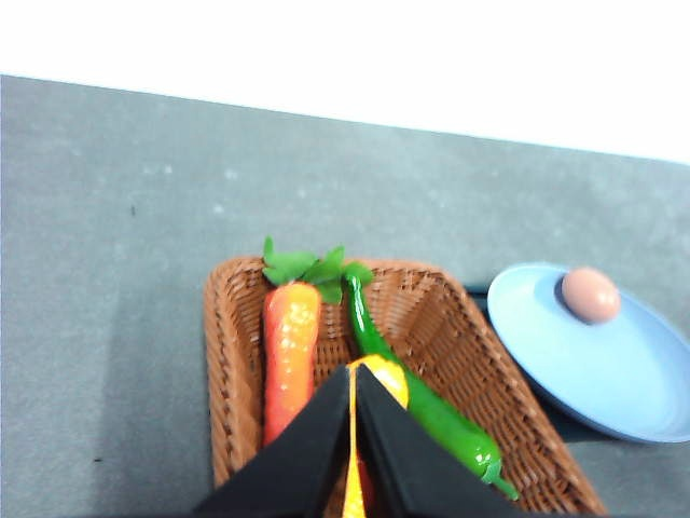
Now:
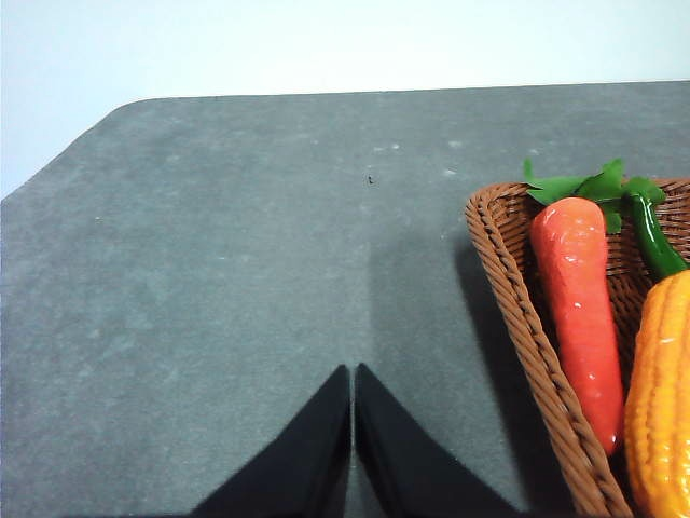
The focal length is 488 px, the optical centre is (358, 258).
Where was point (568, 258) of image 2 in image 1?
[283, 343]
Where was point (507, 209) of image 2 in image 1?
[247, 283]
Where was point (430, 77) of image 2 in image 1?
[218, 90]
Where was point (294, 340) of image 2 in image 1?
[13, 415]
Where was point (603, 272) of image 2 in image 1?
[310, 354]
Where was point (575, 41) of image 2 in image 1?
[354, 83]
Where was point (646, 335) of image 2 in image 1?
hidden
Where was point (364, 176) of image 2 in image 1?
[127, 205]
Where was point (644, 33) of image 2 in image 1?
[410, 87]
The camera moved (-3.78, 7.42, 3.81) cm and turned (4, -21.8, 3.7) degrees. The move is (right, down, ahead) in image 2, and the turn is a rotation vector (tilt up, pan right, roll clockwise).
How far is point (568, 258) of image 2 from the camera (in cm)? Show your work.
Match in image 1: (283, 343)
Lens distortion: small
Corrected for the turn = (283, 343) rotated by (-4, 21.8, -3.7) degrees = (479, 379)
Parallax in y = 379 - 258 = 121 px
Pixels from centre = 379 - 258 = 121 px
Depth = (focal length * move down - pixels from centre * move ahead) / parallax = (488 * 7.42 - 121 * 3.81) / 121 = (3620.96 - 461.01) / 121 = 3159.95 / 121 = 26.1 cm
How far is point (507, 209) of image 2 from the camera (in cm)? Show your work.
Match in image 1: (247, 283)
Lens distortion: small
Corrected for the turn = (247, 283) rotated by (-4, 21.8, -3.7) degrees = (438, 318)
Parallax in y = 318 - 209 = 109 px
Pixels from centre = 318 - 258 = 60 px
Depth = (focal length * move down - pixels from centre * move ahead) / parallax = (488 * 7.42 - 60 * 3.81) / 109 = (3620.96 - 228.6) / 109 = 3392.36 / 109 = 31.1 cm
